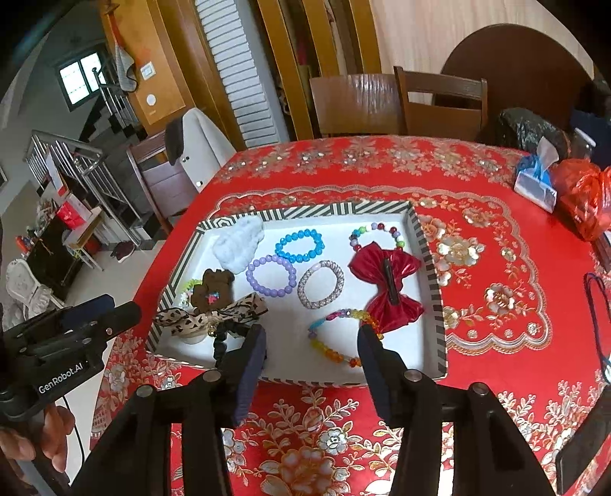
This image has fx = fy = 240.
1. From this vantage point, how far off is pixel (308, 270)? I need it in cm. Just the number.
28.9
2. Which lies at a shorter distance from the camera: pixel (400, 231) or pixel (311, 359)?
pixel (311, 359)
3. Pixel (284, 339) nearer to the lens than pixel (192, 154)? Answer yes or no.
yes
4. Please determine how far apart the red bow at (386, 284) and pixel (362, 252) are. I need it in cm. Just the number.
5.2
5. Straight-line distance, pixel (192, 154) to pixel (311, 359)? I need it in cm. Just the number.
88.3
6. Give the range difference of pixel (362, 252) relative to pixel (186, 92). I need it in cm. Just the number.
-45.3
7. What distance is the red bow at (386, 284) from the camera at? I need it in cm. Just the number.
24.1
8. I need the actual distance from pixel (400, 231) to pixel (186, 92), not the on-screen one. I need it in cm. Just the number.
109.6
